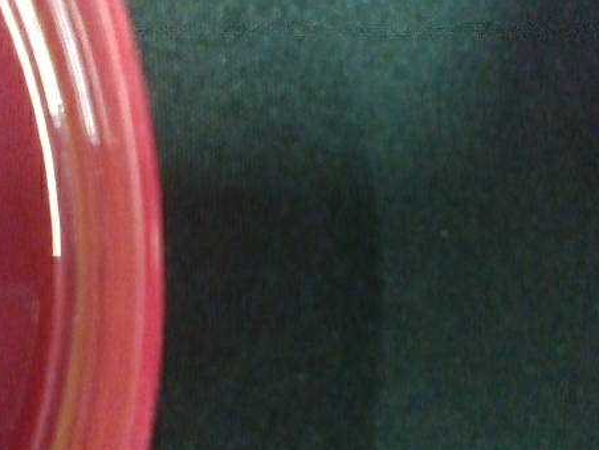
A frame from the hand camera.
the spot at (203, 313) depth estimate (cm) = 9
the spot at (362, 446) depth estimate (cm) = 9
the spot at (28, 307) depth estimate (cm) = 9
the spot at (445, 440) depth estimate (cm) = 9
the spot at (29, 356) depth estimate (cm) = 9
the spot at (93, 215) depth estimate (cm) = 8
